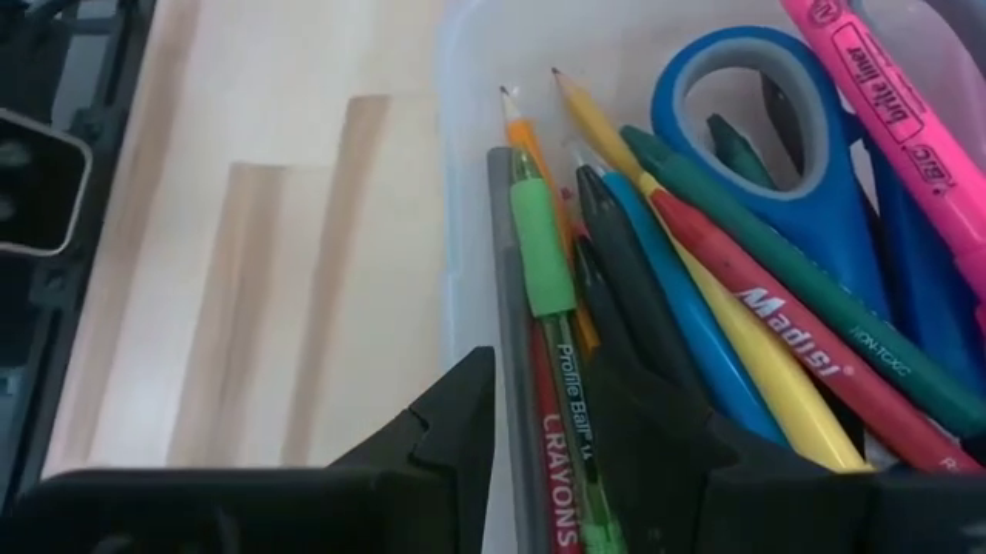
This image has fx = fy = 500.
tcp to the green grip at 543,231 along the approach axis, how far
22 mm
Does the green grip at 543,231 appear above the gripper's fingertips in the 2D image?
yes
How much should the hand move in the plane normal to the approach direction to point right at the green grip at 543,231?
right: 1 mm / up: 24 mm
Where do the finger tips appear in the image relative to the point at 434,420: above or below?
above
